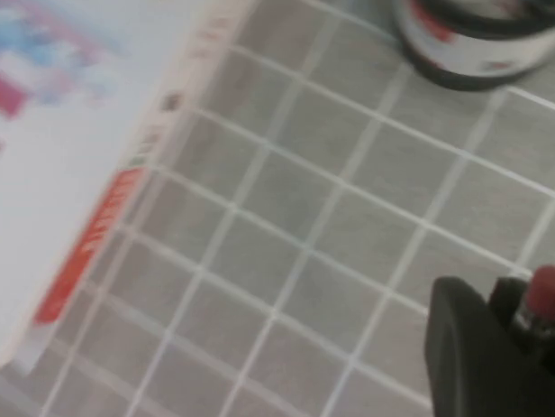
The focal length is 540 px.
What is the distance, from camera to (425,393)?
0.278 meters

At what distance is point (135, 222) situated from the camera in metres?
0.319

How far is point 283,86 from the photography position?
0.993ft

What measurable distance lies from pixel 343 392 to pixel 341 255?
0.234 feet

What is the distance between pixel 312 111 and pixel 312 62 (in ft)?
0.088

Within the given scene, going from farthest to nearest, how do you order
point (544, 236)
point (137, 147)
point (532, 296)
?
point (137, 147)
point (544, 236)
point (532, 296)

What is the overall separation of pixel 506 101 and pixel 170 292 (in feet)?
0.678

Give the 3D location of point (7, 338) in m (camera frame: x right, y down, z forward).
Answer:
(-0.150, 0.072, 0.302)

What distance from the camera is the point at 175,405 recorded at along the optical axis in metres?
0.308

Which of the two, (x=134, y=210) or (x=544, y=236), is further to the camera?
(x=134, y=210)

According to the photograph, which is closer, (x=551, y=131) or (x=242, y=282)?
(x=551, y=131)

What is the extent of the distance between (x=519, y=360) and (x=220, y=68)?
0.261 meters

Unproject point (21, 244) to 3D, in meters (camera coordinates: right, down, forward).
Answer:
(-0.142, 0.020, 0.301)

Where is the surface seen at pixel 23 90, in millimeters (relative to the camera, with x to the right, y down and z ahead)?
(-141, -66, 305)

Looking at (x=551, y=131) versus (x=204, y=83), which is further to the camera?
(x=204, y=83)

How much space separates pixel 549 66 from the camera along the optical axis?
10.77 inches

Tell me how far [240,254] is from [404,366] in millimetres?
105

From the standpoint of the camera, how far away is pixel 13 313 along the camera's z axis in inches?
11.86

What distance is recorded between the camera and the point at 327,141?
296mm

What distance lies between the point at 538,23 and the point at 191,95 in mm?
184

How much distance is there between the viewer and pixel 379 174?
28.9cm

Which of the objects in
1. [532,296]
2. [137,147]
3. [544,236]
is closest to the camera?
[532,296]

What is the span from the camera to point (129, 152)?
0.298 meters
